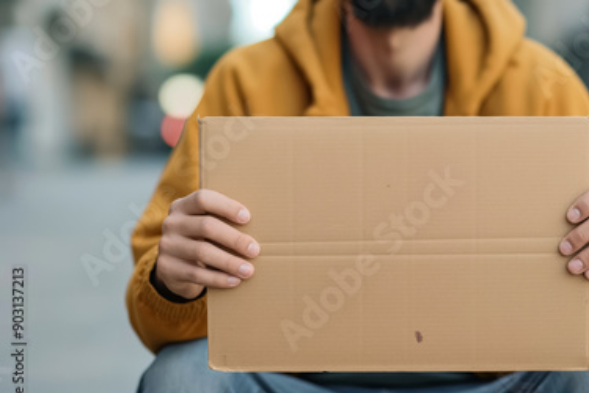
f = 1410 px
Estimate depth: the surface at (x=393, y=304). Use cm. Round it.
103 cm.
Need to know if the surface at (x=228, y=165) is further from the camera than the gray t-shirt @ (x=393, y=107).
No.
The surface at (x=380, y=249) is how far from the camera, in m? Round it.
1.02 m.
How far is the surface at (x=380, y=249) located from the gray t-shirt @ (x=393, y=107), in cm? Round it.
29 cm.
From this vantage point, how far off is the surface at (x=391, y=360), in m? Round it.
1.04 m.
